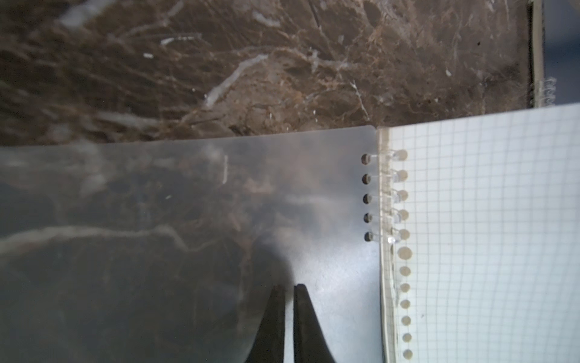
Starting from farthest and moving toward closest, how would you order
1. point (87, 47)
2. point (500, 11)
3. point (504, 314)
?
point (500, 11)
point (504, 314)
point (87, 47)

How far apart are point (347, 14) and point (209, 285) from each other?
16.4 centimetres

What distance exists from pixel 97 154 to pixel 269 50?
0.288 feet

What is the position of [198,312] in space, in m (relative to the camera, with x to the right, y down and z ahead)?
(-0.038, 0.052, 0.086)

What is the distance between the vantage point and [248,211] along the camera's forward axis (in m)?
0.097

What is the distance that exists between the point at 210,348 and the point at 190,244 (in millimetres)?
42

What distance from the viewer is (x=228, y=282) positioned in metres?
0.091

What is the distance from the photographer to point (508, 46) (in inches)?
8.59

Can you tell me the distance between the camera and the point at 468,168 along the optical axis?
0.092 meters

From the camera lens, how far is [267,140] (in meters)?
0.103

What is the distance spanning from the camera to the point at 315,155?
114mm

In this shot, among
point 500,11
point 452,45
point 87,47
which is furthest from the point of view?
point 500,11

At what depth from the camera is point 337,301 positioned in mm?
113

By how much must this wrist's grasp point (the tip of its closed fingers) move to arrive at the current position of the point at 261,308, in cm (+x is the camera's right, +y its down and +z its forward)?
(-1.3, 0.6, 0.1)

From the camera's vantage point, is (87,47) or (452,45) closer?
(87,47)

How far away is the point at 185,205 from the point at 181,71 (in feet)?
0.180

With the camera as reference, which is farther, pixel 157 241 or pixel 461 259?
pixel 461 259

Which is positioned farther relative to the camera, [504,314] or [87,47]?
[504,314]

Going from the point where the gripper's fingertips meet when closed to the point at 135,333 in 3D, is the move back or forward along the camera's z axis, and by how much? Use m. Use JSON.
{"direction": "back", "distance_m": 0.018}

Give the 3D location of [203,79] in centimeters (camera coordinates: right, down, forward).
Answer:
(-3.9, -4.3, 9.3)

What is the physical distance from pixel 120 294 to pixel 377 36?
0.192 m

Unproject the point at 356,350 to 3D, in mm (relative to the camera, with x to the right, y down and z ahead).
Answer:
(39, 90, 116)

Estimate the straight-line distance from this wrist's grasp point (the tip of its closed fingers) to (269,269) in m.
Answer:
0.014

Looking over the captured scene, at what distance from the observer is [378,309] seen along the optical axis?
124 mm

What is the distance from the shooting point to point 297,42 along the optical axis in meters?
0.114

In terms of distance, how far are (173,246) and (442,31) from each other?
243 millimetres

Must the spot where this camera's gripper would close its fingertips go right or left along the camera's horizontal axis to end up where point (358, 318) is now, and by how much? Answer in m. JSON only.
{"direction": "right", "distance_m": 0.041}
